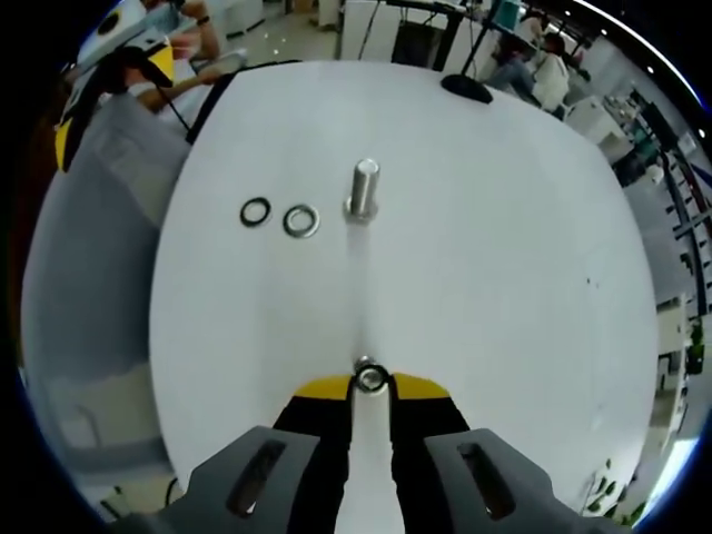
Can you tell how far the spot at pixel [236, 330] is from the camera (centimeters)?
18.0 cm
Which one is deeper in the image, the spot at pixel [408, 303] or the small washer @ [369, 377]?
the spot at pixel [408, 303]
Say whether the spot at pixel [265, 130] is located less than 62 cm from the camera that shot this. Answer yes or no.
yes
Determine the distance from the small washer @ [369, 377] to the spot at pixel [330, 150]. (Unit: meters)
0.238 m
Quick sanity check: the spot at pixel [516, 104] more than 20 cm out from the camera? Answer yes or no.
yes
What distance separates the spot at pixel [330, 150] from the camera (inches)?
9.7 in
